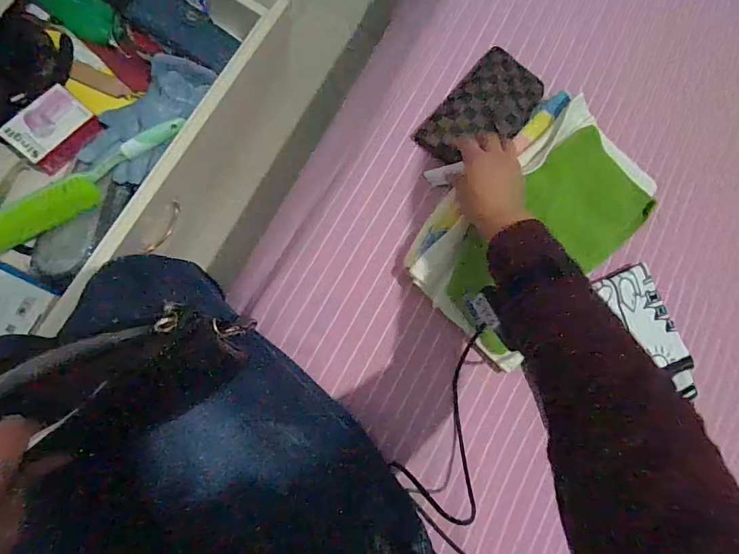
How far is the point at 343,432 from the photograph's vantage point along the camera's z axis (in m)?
0.431

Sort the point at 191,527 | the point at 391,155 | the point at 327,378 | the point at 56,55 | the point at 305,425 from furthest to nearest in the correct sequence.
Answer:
the point at 56,55
the point at 391,155
the point at 327,378
the point at 305,425
the point at 191,527

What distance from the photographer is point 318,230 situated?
0.550 m

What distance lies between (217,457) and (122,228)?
0.445 metres

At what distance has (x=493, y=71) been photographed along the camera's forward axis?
562 mm

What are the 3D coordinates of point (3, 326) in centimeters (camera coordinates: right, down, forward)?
(-53.2, 7.2, 58.6)

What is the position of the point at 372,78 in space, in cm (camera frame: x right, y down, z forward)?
(0.3, -29.8, 62.2)

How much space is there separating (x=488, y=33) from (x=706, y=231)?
411mm

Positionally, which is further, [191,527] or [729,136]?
[729,136]

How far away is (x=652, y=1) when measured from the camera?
0.604 meters

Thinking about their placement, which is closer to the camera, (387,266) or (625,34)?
(387,266)

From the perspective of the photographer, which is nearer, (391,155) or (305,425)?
(305,425)

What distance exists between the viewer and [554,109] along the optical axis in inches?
21.53

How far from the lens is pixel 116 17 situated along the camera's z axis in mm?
714

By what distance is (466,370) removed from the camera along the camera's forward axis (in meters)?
0.527

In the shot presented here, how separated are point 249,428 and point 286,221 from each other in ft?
1.055

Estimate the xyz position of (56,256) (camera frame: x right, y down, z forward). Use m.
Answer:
(-0.520, -0.034, 0.673)

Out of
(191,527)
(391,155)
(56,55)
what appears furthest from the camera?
(56,55)

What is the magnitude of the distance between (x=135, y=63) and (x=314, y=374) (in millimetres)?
679

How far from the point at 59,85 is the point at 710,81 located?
1.018 m

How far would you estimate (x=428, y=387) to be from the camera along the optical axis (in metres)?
0.520

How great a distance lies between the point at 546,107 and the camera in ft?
1.815

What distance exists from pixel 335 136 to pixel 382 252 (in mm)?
209
